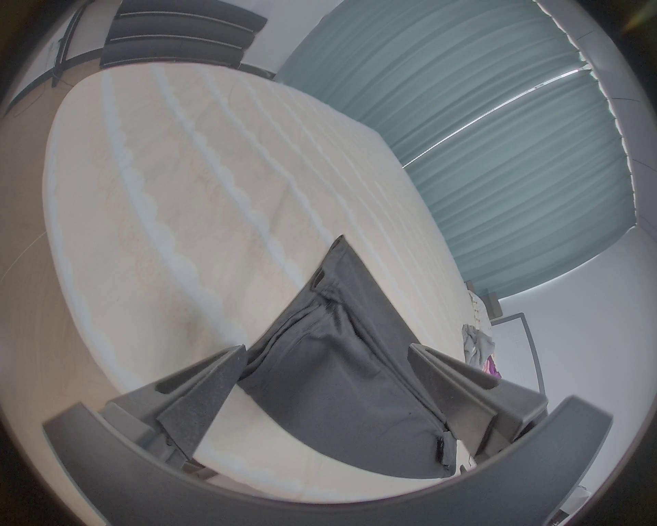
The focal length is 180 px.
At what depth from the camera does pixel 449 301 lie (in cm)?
59.0

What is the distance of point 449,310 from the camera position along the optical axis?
0.55 m

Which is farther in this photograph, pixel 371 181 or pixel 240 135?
pixel 371 181

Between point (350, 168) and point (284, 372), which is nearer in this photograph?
point (284, 372)

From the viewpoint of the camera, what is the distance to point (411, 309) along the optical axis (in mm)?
322

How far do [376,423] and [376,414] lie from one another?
0.036 ft

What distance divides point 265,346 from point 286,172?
7.81 inches

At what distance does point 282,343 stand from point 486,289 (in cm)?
223.1

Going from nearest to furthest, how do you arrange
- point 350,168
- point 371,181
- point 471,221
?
point 350,168 → point 371,181 → point 471,221

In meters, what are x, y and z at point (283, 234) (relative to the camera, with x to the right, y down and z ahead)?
(-0.044, -0.029, 0.173)

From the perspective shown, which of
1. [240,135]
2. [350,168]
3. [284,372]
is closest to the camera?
[284,372]

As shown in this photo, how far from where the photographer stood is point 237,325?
0.375 feet

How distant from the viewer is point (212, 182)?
13.5 centimetres

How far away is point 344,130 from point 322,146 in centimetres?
26.1

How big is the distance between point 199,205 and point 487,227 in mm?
1888

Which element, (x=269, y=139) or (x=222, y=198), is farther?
(x=269, y=139)

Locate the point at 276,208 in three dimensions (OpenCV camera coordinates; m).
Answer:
(-0.054, -0.058, 0.177)

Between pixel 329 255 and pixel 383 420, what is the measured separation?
0.21 m

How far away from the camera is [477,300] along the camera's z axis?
122.6 centimetres

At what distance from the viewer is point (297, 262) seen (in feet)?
0.57

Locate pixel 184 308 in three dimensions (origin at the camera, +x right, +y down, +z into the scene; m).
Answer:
(-0.093, 0.029, 0.094)

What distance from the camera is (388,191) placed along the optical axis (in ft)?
1.67

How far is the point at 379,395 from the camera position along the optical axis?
0.18 meters
